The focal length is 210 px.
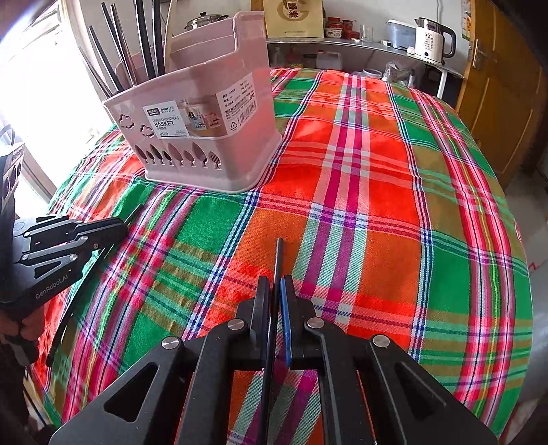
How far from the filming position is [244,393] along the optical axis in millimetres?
93

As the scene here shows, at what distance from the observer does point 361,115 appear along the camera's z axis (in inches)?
8.96

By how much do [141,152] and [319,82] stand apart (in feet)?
1.036

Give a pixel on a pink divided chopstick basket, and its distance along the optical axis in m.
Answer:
(205, 137), 0.136 m

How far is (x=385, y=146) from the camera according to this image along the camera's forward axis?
0.610ft

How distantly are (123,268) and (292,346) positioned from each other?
0.157 m

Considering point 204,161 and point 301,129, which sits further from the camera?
point 301,129

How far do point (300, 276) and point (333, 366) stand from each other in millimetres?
75

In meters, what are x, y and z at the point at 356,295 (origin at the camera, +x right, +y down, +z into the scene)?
(0.050, 0.039, 0.115)

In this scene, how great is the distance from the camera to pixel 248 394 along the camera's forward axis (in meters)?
0.092

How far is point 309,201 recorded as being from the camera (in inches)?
6.18

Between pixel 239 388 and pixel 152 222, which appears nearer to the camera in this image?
pixel 239 388

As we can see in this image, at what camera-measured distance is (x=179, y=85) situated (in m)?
0.099

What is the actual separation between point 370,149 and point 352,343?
18.4 cm

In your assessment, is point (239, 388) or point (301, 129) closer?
point (239, 388)

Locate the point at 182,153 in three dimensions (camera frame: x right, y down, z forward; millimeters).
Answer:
(-77, -65, 161)

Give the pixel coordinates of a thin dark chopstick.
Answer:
(79, 289)

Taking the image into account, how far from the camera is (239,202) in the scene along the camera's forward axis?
16.7 centimetres

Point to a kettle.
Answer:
[433, 40]

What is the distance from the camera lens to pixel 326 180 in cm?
16.6

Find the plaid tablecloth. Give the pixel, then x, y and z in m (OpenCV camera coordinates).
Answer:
(376, 205), at (0.079, -0.018, 0.147)
